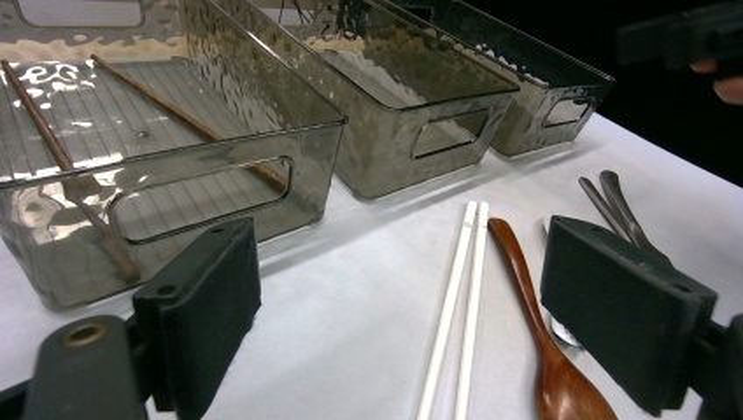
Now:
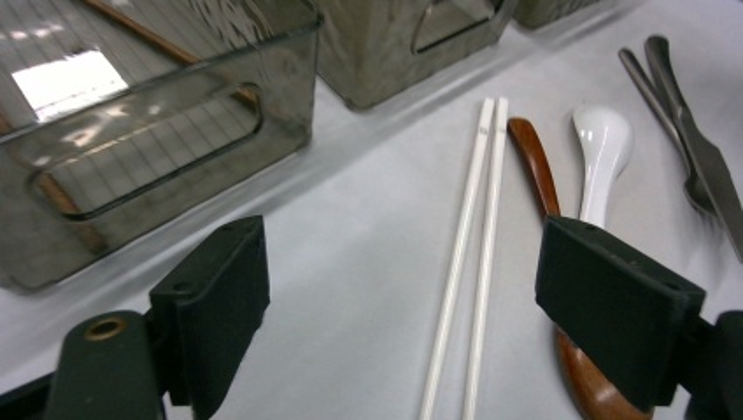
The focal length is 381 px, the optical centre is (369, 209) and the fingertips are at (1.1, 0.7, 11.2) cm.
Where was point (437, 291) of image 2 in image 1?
[425, 352]
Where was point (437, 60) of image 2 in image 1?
[430, 168]
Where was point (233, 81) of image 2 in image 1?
[273, 153]
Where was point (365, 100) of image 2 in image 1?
[370, 192]
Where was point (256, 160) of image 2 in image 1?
[274, 226]
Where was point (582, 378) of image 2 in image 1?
out of view
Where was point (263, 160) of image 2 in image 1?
[280, 227]
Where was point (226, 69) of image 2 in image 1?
[269, 143]
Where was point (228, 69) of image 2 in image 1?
[270, 143]
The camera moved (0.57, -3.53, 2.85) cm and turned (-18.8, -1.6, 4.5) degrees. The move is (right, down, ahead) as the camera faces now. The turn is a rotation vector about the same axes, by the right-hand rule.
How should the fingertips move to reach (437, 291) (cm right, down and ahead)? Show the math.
Match in image 1: (425, 352)
Lens distortion: small
With the camera's turn undone = (425, 352) rotated by (18.8, 1.6, -4.5) degrees = (438, 216)
Disparity in y = 216 - 291 = -75 px
Pixels from centre = 216 - 209 = 7 px
Depth = (focal length * move down - pixels from centre * move ahead) / disparity = (381 * (-3.53) - 7 * 2.85) / (-75) = (-1344.93 - 19.95) / (-75) = -1364.88 / (-75) = 18.2 cm
Right of the camera = (x - centre x) * depth / focal length = (437 - 369) * 18.2 / 381 = 3.2 cm
Down from the camera = (y - centre y) * depth / focal length = (291 - 209) * 18.2 / 381 = 3.9 cm
Offset = (right, down, depth) - fingertips = (3.2, 3.9, 18.2) - (1.1, 0.7, 11.2) = (2.1, 3.2, 7.0) cm
Between the fingers? no
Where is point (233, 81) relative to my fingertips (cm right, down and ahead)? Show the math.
Match in image 1: (273, 153)
Lens distortion: small
With the camera's turn undone = (273, 153) rotated by (18.8, 1.6, -4.5) degrees = (265, 23)
Disparity in y = 23 - 81 = -58 px
Pixels from centre = 23 - 209 = -186 px
Depth = (focal length * move down - pixels from centre * move ahead) / disparity = (381 * (-3.53) - (-186) * 2.85) / (-58) = (-1344.93 - (-530.1)) / (-58) = -814.83 / (-58) = 14.0 cm
Right of the camera = (x - centre x) * depth / focal length = (233 - 369) * 14.0 / 381 = -5.0 cm
Down from the camera = (y - centre y) * depth / focal length = (81 - 209) * 14.0 / 381 = -4.7 cm
Offset = (right, down, depth) - fingertips = (-5.0, -4.7, 14.0) - (1.1, 0.7, 11.2) = (-6.1, -5.4, 2.8) cm
Between the fingers? no
